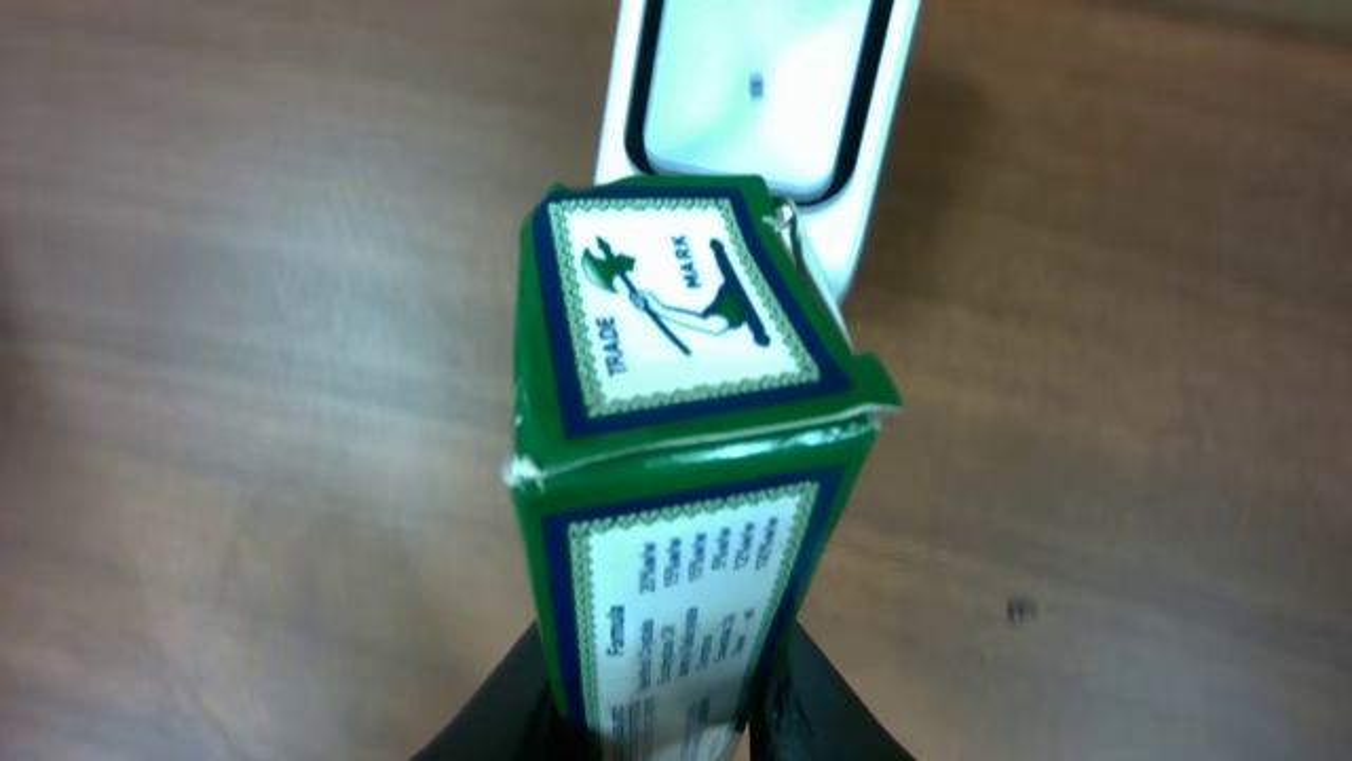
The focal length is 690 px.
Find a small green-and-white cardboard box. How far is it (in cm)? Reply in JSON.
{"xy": [702, 398], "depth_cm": 5.0}
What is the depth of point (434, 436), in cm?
28.3
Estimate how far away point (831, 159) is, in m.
0.211
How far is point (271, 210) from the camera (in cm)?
29.8
